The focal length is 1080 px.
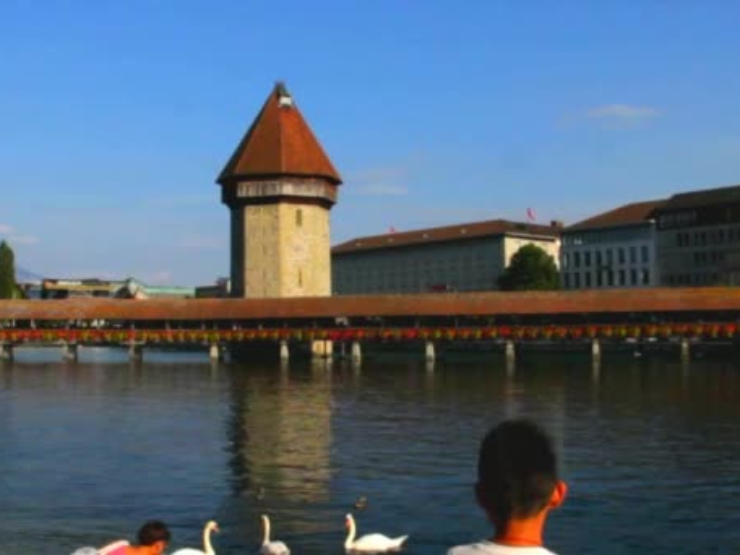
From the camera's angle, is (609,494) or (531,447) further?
(609,494)

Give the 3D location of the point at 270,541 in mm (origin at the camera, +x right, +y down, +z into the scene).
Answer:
(-1072, 2837, 11677)

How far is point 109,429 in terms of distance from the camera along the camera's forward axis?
23915 mm

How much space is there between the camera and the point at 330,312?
62.7 metres

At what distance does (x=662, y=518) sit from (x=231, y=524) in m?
5.23

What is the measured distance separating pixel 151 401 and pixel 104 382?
1159cm

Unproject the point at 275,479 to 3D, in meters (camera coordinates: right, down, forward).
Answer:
(-1.44, 3.07, 16.48)

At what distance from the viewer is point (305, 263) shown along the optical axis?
69621 mm

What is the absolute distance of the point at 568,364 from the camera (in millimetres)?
57107

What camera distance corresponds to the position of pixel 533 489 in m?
3.41

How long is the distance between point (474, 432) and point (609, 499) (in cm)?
832

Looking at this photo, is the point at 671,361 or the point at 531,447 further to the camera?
the point at 671,361

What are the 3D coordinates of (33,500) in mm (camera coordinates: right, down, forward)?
(-4537, 3008, 14744)

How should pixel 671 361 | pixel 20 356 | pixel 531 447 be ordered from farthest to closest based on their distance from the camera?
1. pixel 20 356
2. pixel 671 361
3. pixel 531 447

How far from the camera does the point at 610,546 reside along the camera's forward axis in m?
11.7

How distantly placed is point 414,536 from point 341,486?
3.57m

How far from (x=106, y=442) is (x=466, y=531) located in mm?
10800

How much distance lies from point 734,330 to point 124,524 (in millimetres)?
48232

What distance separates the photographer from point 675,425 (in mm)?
23145

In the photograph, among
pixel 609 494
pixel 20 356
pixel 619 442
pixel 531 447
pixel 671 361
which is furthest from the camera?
pixel 20 356

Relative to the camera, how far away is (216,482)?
1626cm

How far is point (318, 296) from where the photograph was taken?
6790cm

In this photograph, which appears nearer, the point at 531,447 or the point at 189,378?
the point at 531,447
